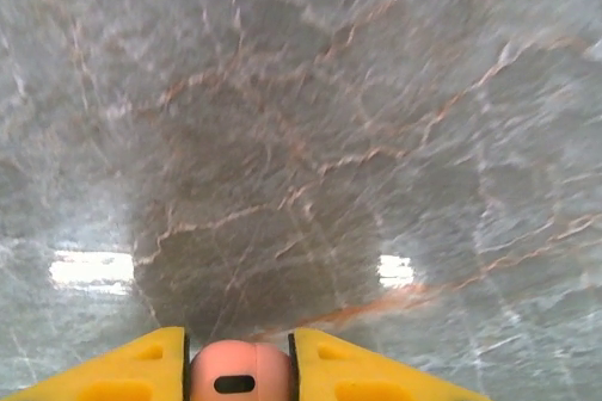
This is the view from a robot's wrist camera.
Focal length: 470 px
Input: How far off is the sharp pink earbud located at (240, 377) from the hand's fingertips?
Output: Measured from the fingertips, the sharp pink earbud located at (240, 377) is 0.011 m away.
